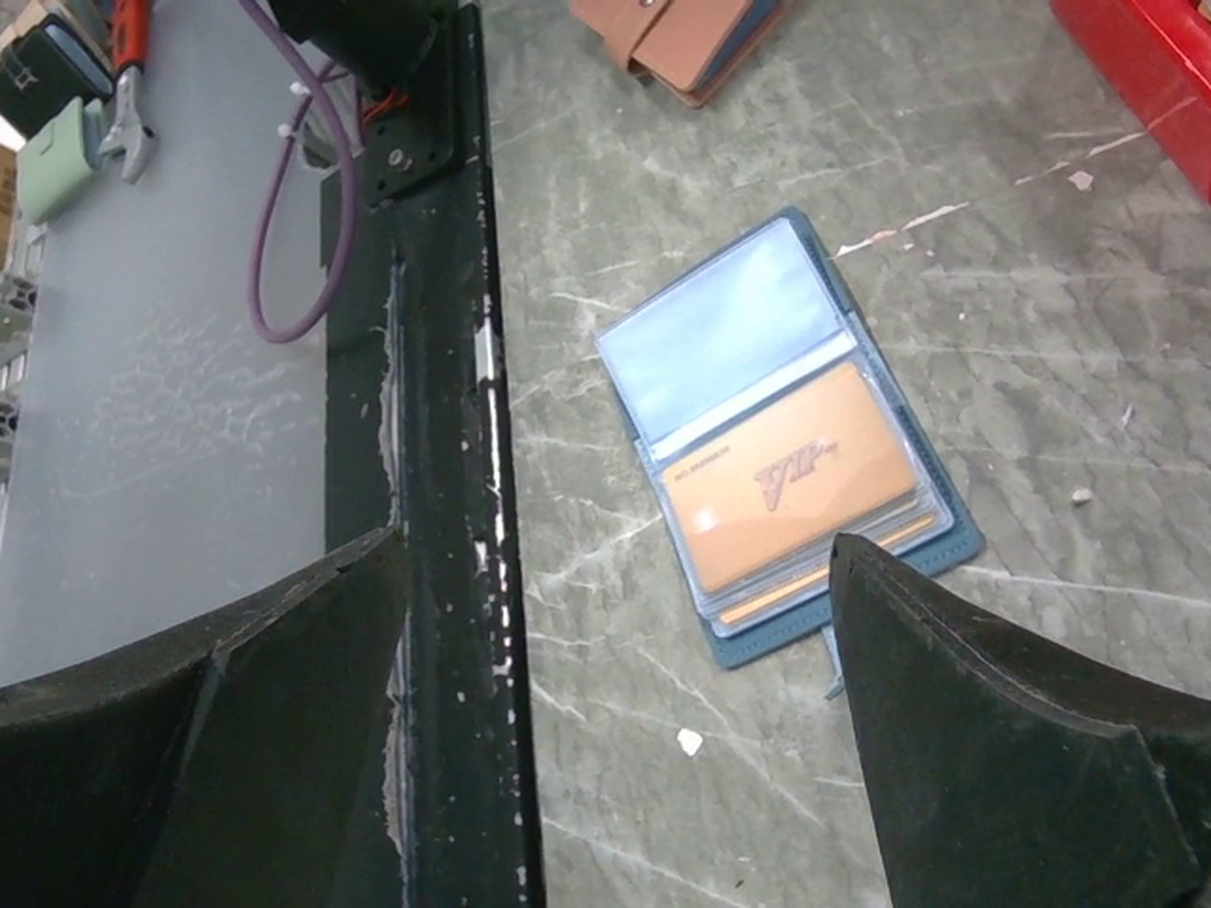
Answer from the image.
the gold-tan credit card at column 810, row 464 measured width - 2.1 inches.
